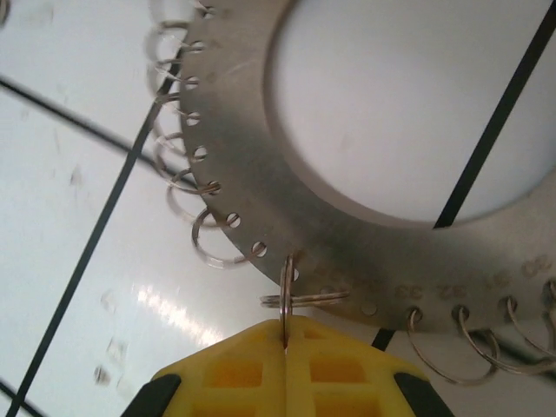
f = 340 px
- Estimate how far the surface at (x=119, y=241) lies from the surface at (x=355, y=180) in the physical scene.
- 8.2cm
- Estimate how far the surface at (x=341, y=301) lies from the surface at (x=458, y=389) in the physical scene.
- 3.9cm
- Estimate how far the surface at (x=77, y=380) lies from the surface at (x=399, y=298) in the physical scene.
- 11.2cm
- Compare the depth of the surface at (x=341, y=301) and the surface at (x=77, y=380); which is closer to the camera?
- the surface at (x=341, y=301)
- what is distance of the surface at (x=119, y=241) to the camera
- 11.8cm
